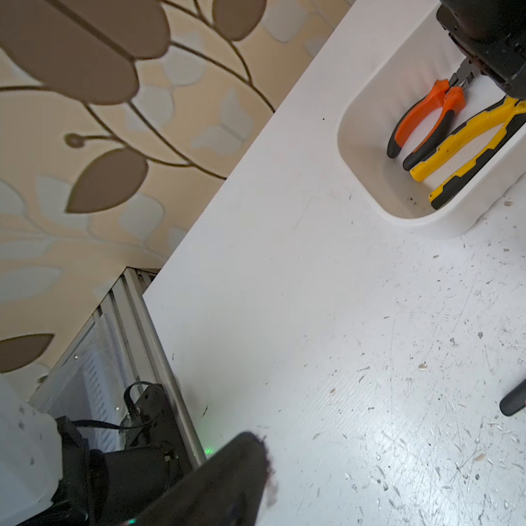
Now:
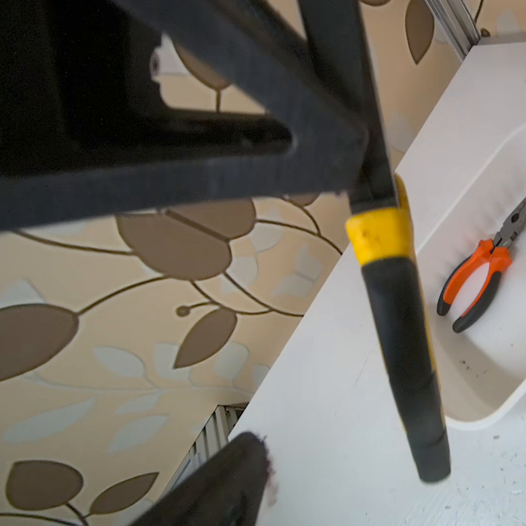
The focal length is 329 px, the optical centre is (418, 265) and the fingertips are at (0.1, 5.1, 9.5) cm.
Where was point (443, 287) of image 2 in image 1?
[394, 128]
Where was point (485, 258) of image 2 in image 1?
[439, 99]
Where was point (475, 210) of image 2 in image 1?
[434, 46]
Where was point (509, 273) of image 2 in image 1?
[461, 115]
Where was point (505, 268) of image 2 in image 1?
[458, 109]
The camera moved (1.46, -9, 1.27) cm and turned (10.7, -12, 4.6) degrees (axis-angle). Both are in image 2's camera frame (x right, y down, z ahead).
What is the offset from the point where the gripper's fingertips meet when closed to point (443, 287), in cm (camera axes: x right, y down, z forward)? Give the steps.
Match in image 1: (394, 128)
Lens distortion: small, but non-square pixels can throw off triangulation
Estimated depth ~ 35.7 cm
Right of the camera = (x - centre x) * depth / focal length = (443 - 418) * 35.7 / 329 = 2.7 cm
Down from the camera = (y - centre y) * depth / focal length = (287 - 265) * 35.7 / 329 = 2.4 cm
Offset = (right, down, depth) - fingertips = (2.7, 2.4, 35.7) - (0.1, 5.1, 9.5) = (2.6, -2.7, 26.2) cm
Between the fingers? no
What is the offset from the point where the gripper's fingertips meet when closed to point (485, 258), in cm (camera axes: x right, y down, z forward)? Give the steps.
Match in image 1: (439, 99)
Lens distortion: small, but non-square pixels can throw off triangulation
Estimated depth ~ 33.5 cm
Right of the camera = (x - centre x) * depth / focal length = (485 - 418) * 33.5 / 329 = 6.8 cm
Down from the camera = (y - centre y) * depth / focal length = (258 - 265) * 33.5 / 329 = -0.7 cm
Offset = (right, down, depth) - fingertips = (6.8, -0.7, 33.5) - (0.1, 5.1, 9.5) = (6.7, -5.8, 24.0) cm
Between the fingers? no
